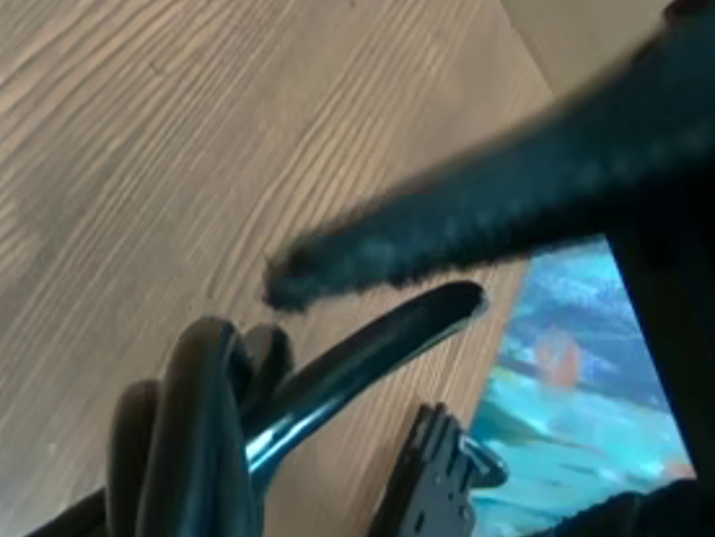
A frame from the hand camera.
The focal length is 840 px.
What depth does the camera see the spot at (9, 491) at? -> 37.1 centimetres.
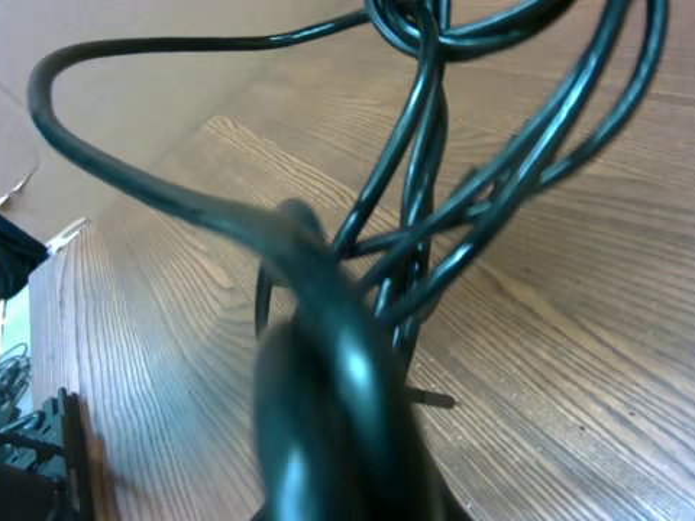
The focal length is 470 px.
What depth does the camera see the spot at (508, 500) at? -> 25.5 centimetres.
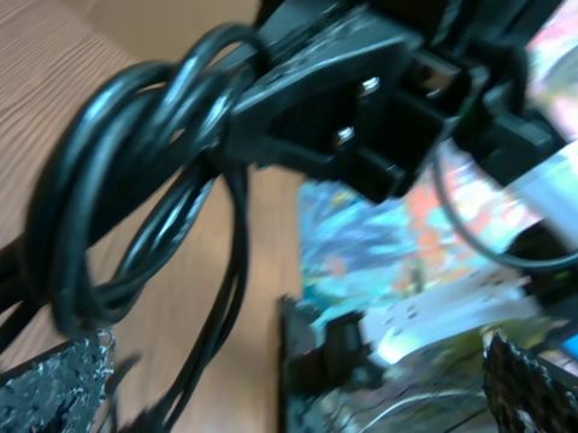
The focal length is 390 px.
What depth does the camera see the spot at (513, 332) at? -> 136.8 centimetres.
